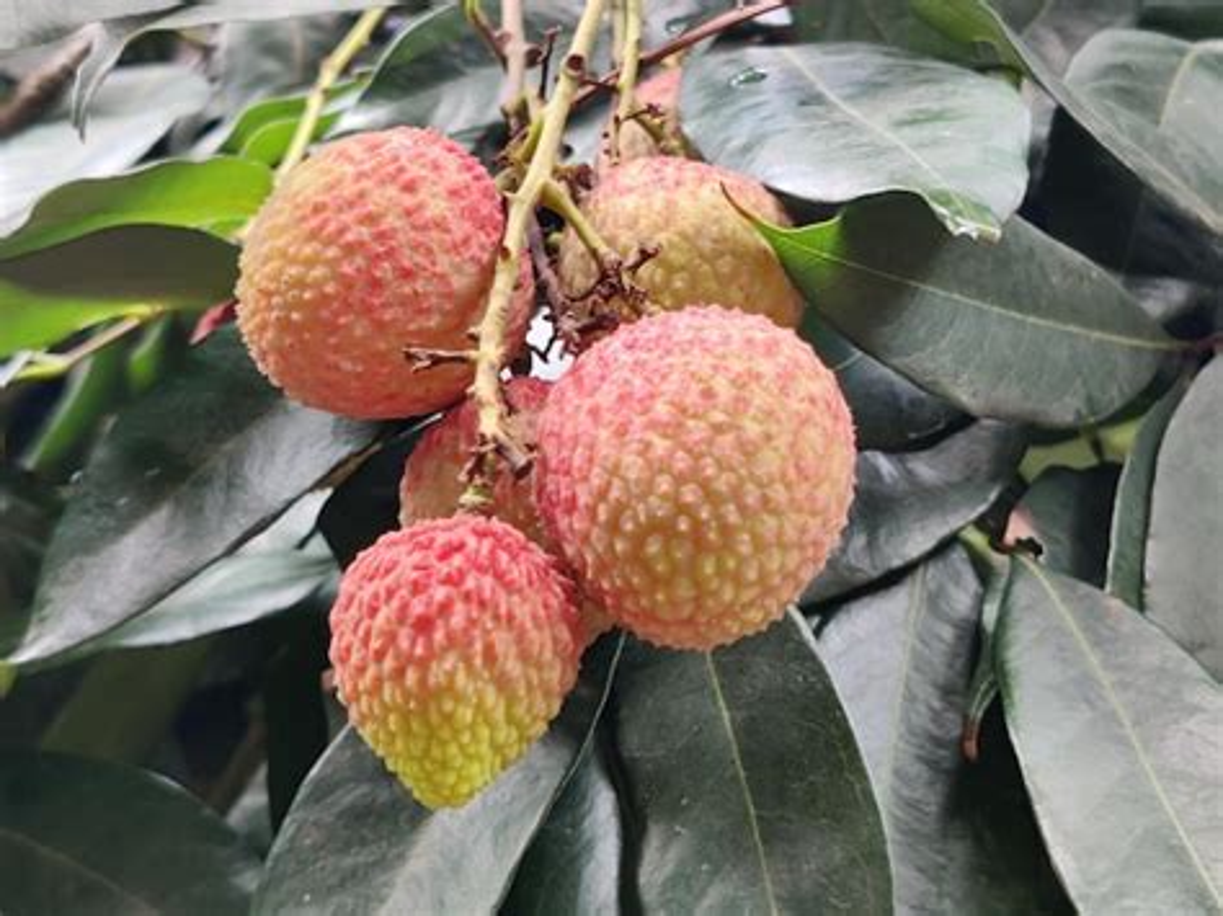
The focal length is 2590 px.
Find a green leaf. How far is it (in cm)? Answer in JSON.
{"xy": [979, 310], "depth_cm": 29.2}
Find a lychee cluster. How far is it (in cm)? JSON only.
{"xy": [610, 442], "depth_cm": 25.8}
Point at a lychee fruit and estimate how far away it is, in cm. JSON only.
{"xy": [695, 473], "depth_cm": 25.5}
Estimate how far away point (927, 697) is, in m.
0.29
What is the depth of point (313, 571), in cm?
34.3
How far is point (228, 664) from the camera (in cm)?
37.9
